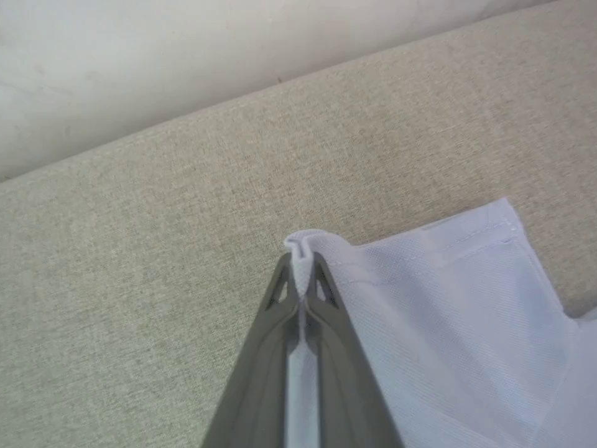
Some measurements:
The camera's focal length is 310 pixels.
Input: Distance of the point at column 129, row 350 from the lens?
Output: 15.4 centimetres.
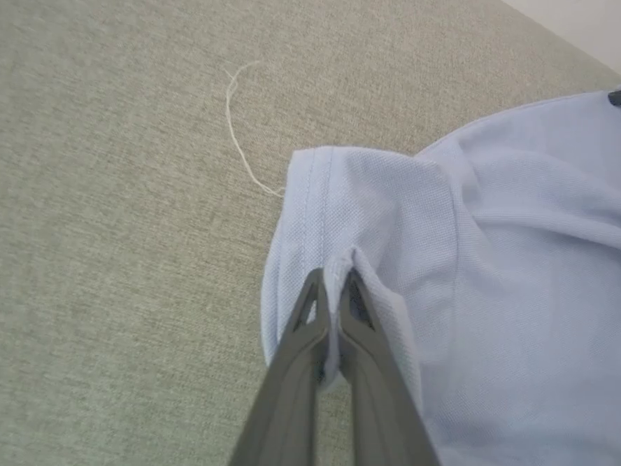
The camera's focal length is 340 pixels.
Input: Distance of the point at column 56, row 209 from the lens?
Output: 14.0 centimetres.
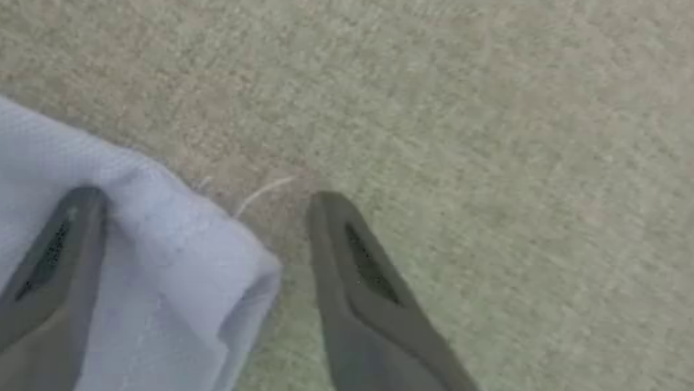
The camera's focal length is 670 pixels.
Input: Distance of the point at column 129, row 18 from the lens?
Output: 8.4 centimetres.
